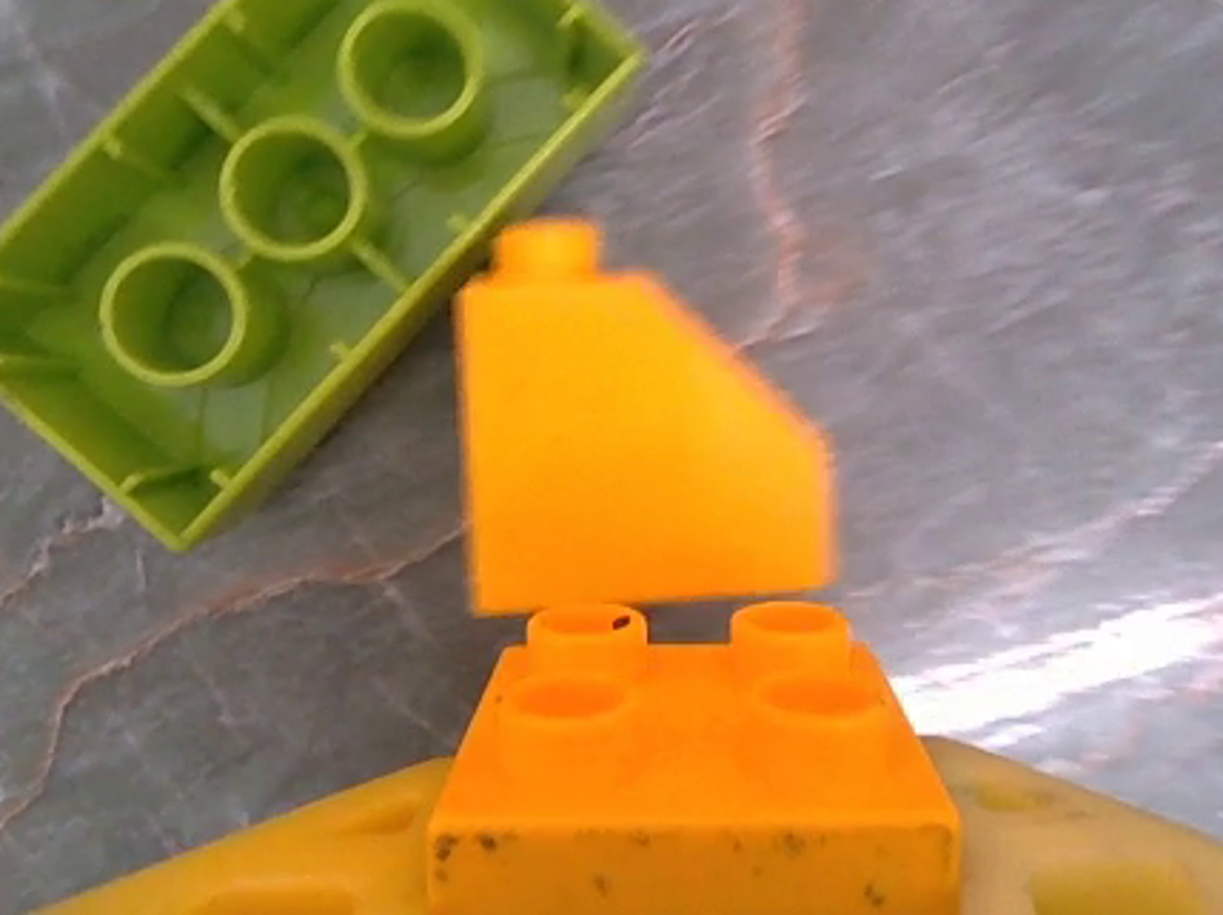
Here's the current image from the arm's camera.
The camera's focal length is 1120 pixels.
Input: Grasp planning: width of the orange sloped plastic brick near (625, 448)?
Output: 1.2 inches
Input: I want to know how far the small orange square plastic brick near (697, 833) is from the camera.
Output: 2.3 inches
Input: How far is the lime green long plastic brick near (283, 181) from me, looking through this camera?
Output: 4.4 inches
